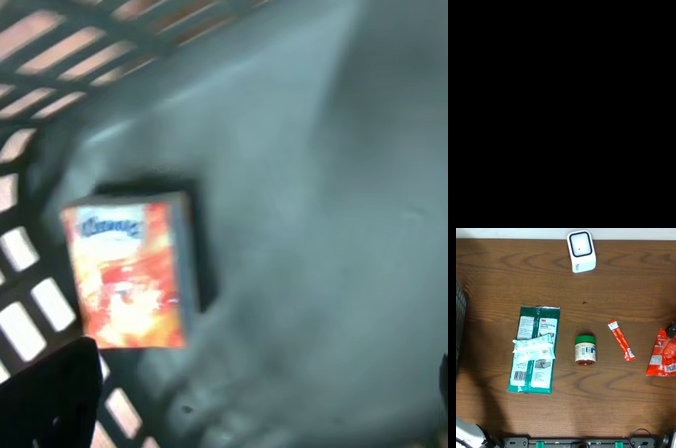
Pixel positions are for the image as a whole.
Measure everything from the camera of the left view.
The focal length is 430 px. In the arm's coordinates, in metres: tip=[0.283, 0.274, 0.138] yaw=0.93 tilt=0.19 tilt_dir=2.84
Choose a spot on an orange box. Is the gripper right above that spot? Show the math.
Orange box: pixel (126, 275)
Spot straight below the gripper: (282, 212)
Gap right in the picture ≈ -0.071 m
Gap up in the picture ≈ -0.025 m
Picture right, in the arm's axes = (cos(yaw), sin(yaw)) = (cos(0.93), sin(0.93)) = (0.598, 0.802)
Picture up, in the arm's axes = (-sin(yaw), cos(yaw)) = (-0.802, 0.598)
Move = gap right × picture right + gap up × picture up = -0.071 × (0.598, 0.802) + (-0.025) × (-0.802, 0.598) = (-0.022, -0.072) m
New position = tip + move = (0.283, 0.274) + (-0.022, -0.072) = (0.261, 0.202) m
Length of the move = √((-0.022)² + (-0.072)²) = 0.075 m
Lined up (within 0.02 m)? 0.075 ≥ 0.02, so no
